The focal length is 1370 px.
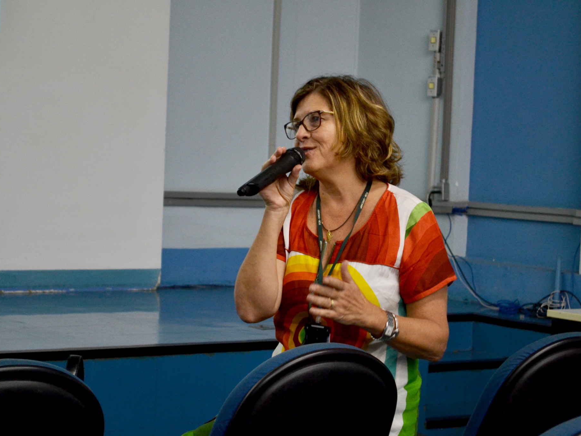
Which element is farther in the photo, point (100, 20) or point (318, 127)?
point (100, 20)

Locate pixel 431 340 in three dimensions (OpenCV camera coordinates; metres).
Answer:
(0.31, 0.27, 2.99)

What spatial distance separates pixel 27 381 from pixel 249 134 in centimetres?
898

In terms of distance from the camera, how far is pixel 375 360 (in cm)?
205

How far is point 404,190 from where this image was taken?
3.30 metres

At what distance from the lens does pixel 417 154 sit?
10.9 m

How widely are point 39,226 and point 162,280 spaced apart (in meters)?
1.70

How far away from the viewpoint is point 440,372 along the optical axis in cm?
768

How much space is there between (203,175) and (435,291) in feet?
24.4

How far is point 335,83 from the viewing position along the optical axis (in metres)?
3.31

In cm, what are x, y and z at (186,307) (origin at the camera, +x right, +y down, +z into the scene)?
(-61, 53, 805)

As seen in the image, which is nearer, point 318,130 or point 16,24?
point 318,130

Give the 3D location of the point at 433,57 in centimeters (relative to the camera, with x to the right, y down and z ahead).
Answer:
(110, -124, 1057)

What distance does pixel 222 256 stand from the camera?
10448 millimetres

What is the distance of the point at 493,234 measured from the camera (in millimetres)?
9758

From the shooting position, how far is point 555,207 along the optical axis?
8960 millimetres

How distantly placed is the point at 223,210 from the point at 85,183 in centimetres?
207

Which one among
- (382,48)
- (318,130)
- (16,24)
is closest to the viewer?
(318,130)

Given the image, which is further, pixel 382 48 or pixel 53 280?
pixel 382 48

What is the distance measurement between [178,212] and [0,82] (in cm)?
243

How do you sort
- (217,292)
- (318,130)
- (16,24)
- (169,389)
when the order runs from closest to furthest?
(318,130), (169,389), (16,24), (217,292)

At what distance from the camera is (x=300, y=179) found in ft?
12.0

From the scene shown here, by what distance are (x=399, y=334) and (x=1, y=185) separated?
5596 mm
